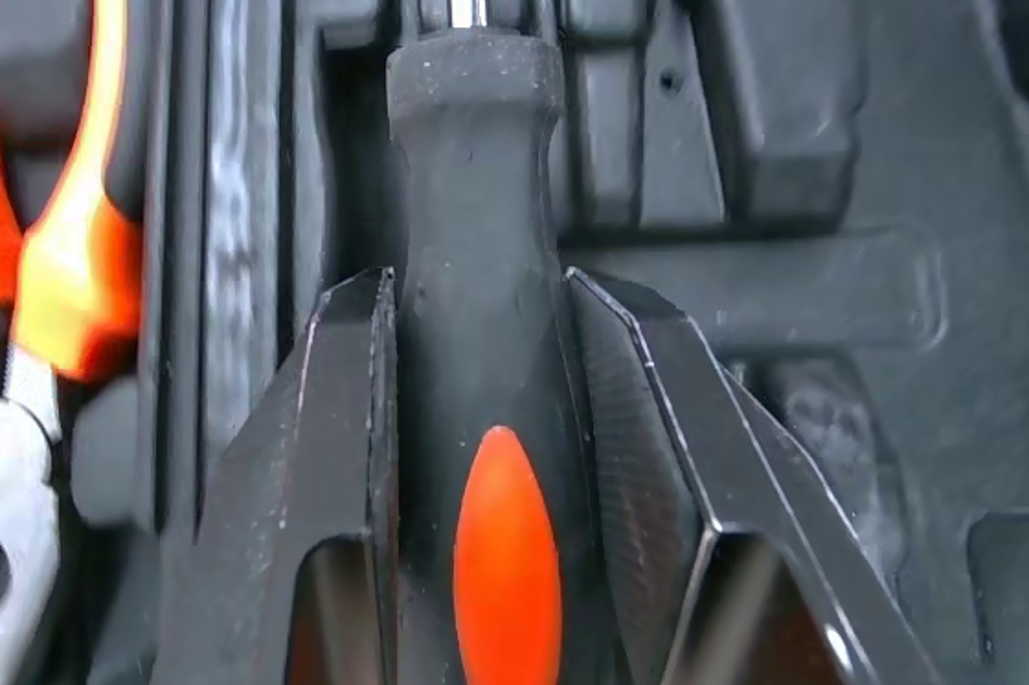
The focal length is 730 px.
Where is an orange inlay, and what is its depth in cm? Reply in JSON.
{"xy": [508, 608], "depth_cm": 7.2}
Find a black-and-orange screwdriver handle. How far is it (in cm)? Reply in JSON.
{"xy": [76, 320], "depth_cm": 11.2}
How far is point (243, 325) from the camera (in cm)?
10.6
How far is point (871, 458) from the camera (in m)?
0.106
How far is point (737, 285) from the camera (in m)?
0.122
